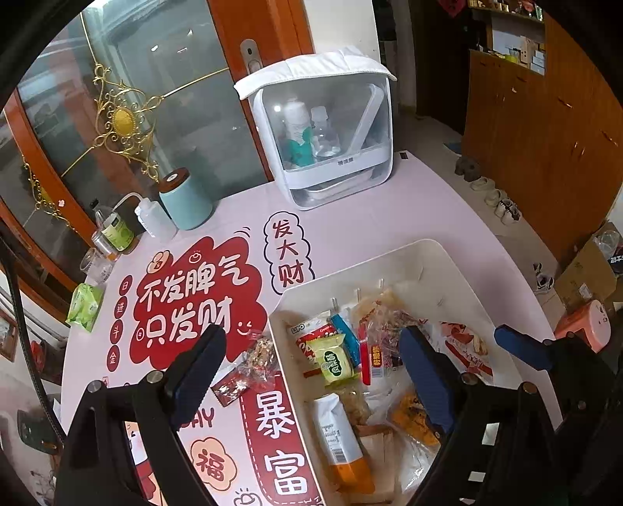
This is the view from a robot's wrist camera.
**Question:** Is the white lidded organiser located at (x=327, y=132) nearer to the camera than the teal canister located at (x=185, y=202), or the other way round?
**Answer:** The white lidded organiser.

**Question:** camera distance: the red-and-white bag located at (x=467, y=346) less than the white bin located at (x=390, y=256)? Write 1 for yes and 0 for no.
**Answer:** 1

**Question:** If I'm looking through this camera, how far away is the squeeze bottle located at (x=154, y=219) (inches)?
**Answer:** Around 19.7 inches.

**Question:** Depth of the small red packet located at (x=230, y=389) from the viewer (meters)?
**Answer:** Around 0.300 meters.

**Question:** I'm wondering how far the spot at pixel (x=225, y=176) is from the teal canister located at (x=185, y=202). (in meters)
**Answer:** Around 0.160 meters.

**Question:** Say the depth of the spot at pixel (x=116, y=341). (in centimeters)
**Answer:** Around 39.1 centimeters.

